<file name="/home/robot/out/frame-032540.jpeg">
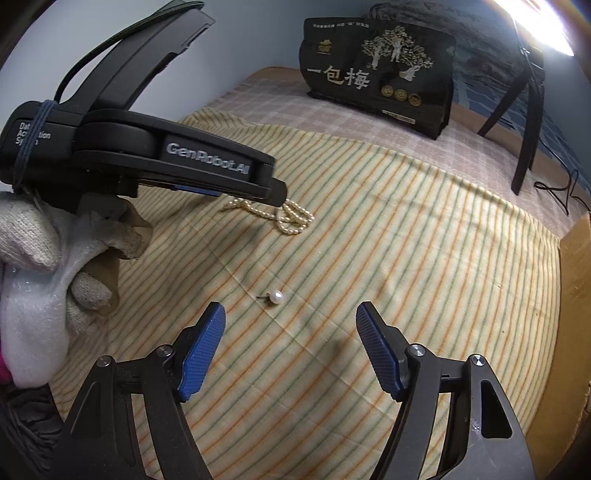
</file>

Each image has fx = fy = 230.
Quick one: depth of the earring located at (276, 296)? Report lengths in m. 0.144
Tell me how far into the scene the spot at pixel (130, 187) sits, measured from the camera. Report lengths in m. 0.094
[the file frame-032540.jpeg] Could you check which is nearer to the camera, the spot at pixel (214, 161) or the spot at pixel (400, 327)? spot at pixel (214, 161)
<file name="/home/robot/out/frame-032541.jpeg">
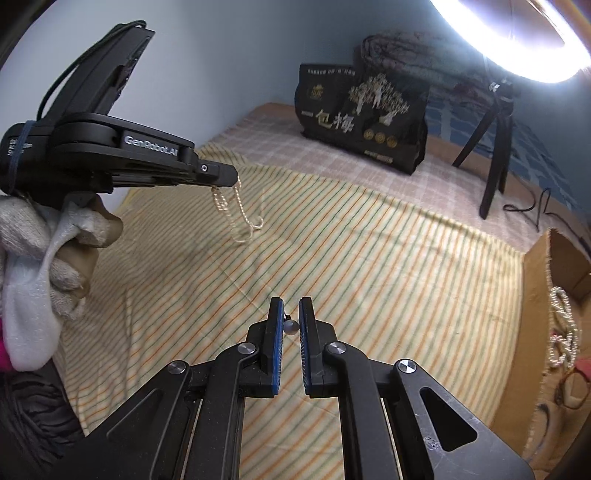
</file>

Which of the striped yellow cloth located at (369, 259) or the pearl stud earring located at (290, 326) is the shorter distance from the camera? pearl stud earring
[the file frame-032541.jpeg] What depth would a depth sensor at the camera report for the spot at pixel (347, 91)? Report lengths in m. 0.286
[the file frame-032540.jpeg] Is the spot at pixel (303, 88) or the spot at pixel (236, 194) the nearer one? spot at pixel (236, 194)
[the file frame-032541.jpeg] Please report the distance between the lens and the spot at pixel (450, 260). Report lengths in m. 0.195
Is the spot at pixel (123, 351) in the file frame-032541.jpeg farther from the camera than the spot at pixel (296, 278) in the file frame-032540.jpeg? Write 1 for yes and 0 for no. 1
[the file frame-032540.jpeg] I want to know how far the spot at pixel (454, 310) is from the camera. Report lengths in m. 0.118
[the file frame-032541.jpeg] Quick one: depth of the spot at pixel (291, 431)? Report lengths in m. 0.127
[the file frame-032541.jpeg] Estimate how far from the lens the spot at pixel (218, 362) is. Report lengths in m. 0.069
